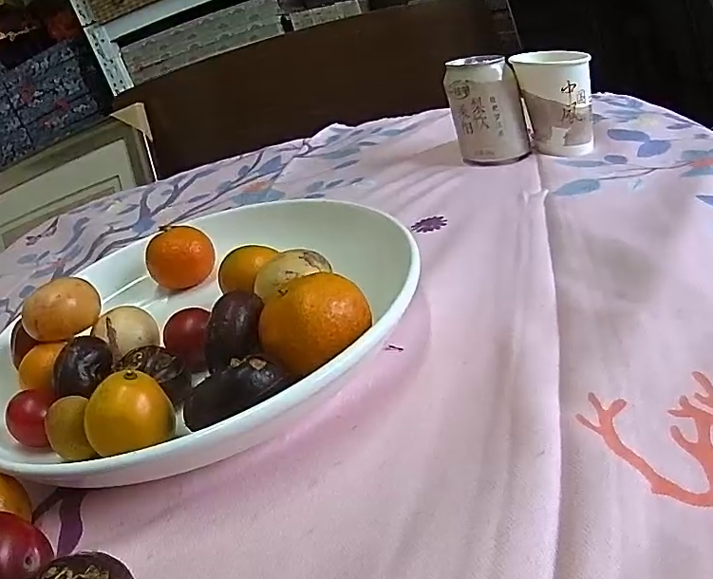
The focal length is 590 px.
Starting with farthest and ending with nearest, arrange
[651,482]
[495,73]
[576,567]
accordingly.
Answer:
[495,73], [651,482], [576,567]

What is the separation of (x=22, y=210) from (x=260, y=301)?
1.403 metres

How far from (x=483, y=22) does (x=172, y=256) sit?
104.8 centimetres

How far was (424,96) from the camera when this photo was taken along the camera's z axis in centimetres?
122.7

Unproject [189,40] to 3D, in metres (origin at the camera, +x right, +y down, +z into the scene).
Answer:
(-0.352, -0.617, 1.284)

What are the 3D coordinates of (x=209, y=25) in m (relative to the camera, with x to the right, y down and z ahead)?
(-0.298, -0.643, 1.265)

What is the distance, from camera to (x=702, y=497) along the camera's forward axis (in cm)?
15.6

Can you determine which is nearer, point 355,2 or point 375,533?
point 375,533

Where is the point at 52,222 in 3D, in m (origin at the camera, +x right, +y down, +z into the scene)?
(-0.420, -0.114, 0.756)

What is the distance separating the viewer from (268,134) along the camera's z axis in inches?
51.15

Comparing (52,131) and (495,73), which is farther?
(52,131)

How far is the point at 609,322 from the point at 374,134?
455 millimetres

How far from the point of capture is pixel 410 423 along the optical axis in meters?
0.221

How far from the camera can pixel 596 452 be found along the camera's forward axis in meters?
0.184

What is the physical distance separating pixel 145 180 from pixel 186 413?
1.214 m

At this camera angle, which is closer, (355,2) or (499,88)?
(499,88)

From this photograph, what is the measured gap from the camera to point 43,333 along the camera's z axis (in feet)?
0.871

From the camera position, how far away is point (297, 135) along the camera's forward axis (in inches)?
51.03

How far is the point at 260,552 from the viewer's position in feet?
0.576

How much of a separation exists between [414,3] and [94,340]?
3.751ft

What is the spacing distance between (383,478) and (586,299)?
140mm

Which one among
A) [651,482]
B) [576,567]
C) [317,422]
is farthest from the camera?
[317,422]

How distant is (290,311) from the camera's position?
0.227 meters
